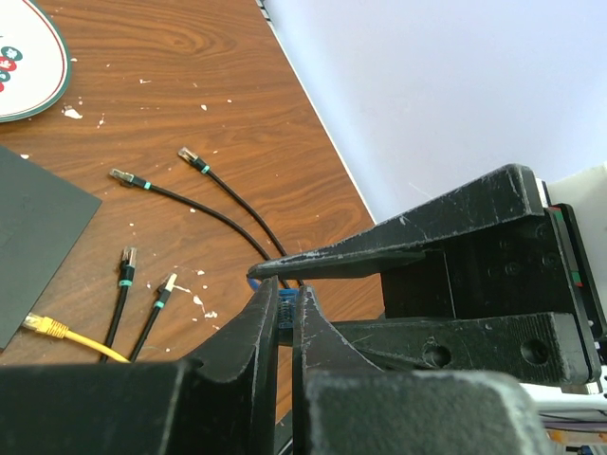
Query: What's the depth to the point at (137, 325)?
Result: 38.4 cm
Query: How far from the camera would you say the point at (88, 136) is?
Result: 42.3 cm
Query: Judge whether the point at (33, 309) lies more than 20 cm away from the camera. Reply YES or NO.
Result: YES
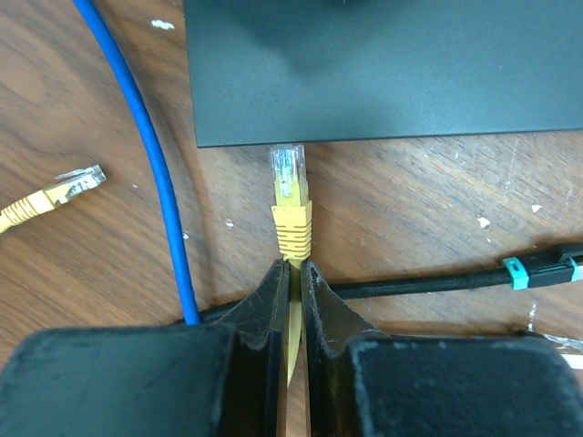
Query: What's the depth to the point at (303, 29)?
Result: 11.5 cm
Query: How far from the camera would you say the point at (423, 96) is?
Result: 11.6 cm
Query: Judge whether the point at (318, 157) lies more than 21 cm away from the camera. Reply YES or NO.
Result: NO
